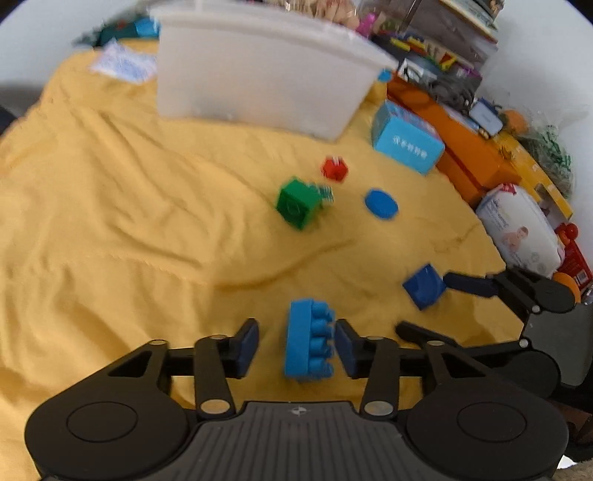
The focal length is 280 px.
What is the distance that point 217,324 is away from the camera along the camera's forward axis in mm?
161

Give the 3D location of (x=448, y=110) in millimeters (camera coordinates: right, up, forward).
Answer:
(262, 265, 370)

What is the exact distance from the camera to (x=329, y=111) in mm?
291

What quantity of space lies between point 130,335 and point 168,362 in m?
0.073

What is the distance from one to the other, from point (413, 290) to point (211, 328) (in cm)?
16.6

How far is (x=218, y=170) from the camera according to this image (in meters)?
0.229

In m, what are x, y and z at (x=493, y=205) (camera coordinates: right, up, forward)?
(0.312, 0.093, 0.349)

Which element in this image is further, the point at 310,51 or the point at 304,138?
the point at 304,138

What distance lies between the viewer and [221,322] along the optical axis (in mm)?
163

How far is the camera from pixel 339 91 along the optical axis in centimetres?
26.7

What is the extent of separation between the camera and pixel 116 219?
169mm

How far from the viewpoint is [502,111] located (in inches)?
14.25

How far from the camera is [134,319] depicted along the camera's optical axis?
0.141m

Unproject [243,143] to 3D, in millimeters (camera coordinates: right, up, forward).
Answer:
(-55, 126, 266)

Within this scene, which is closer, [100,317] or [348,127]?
[100,317]

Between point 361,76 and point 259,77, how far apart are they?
11.2cm

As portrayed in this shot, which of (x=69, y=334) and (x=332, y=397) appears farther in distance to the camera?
(x=332, y=397)

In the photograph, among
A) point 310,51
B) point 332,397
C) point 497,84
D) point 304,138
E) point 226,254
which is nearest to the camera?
point 332,397

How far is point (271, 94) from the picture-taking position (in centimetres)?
26.0

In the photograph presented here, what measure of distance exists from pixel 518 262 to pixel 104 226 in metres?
0.504

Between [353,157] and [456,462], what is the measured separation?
341 mm

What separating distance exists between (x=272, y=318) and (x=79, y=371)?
12.6cm

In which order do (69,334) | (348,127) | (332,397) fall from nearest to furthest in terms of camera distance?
(69,334)
(332,397)
(348,127)
